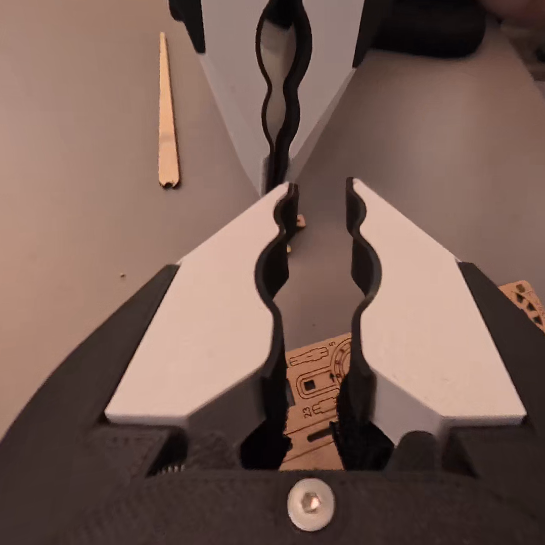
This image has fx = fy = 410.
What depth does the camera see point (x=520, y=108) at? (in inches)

10.1

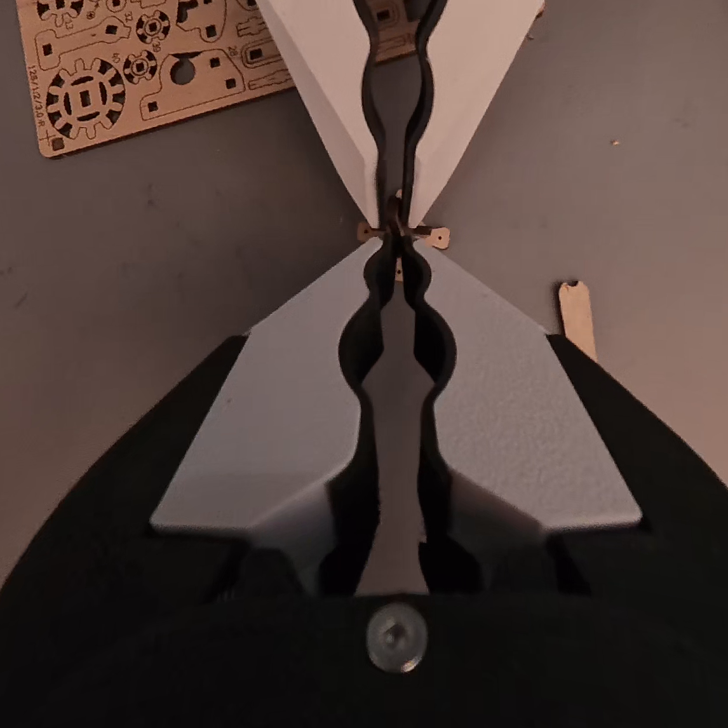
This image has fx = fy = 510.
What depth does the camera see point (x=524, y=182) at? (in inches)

5.9

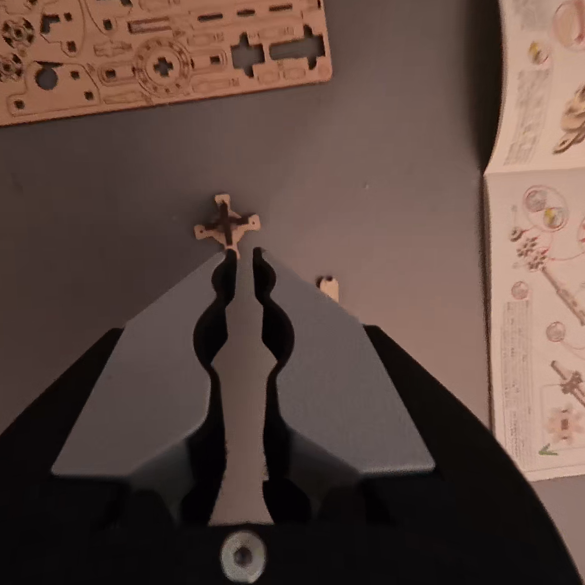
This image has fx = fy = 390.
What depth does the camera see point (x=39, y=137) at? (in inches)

6.1

